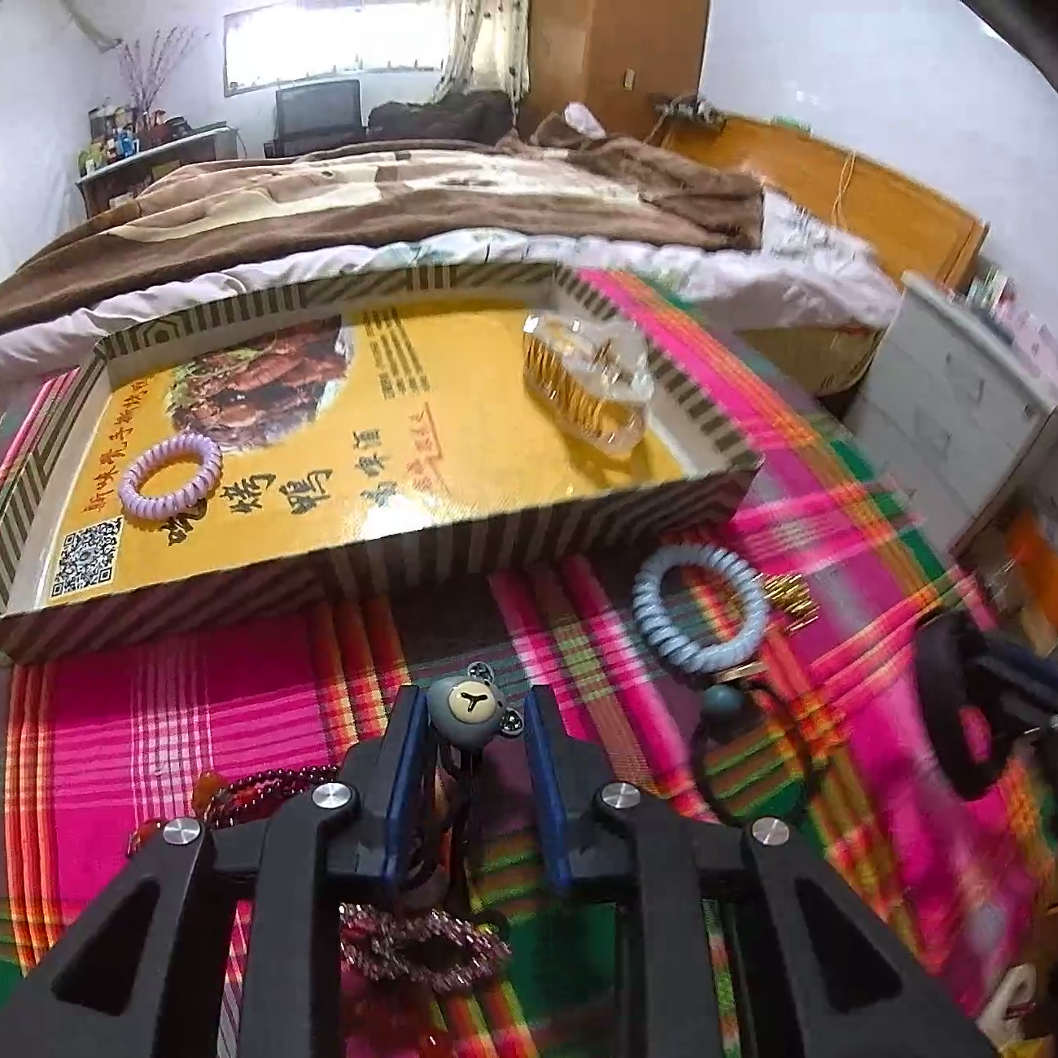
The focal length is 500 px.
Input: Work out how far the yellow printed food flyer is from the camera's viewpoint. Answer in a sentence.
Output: The camera is separated from the yellow printed food flyer by 22.6 cm.
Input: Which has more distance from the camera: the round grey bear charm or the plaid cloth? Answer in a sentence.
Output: Of the pair the plaid cloth and the round grey bear charm, the one farther out is the plaid cloth.
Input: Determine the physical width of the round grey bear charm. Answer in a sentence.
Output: Width-wise, the round grey bear charm comes in at 2.0 cm.
